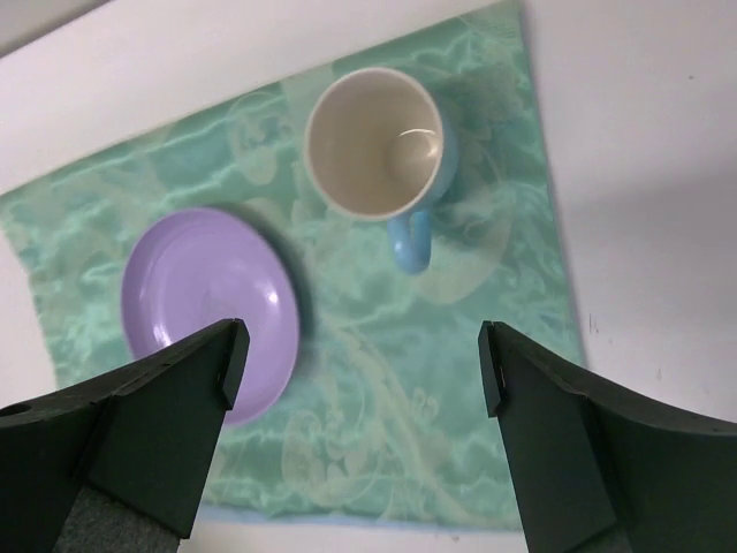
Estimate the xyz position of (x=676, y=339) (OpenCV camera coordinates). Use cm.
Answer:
(20.0, 4.5, 30.1)

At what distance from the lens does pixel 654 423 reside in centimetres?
6.7

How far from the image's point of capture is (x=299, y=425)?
0.409 m

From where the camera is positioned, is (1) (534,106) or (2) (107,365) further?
(2) (107,365)

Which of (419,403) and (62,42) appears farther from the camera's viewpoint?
(62,42)

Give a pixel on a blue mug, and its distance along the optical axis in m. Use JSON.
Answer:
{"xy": [374, 144], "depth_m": 0.326}

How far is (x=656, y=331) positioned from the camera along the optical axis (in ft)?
0.999

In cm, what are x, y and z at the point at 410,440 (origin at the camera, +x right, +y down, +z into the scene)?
(2.6, 13.8, 37.1)

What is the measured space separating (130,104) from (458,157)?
323 mm

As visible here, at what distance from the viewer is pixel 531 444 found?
10.6 cm

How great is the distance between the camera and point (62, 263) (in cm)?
48.6

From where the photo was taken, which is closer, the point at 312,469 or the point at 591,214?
the point at 591,214

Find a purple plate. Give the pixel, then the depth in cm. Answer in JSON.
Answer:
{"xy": [213, 305], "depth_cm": 42.3}

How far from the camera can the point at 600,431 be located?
7.3 centimetres

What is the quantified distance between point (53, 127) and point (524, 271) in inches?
19.39

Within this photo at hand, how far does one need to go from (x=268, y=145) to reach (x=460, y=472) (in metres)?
0.310

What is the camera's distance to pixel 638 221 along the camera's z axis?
0.300m

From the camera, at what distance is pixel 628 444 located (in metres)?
0.065

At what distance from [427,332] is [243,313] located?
0.171 m
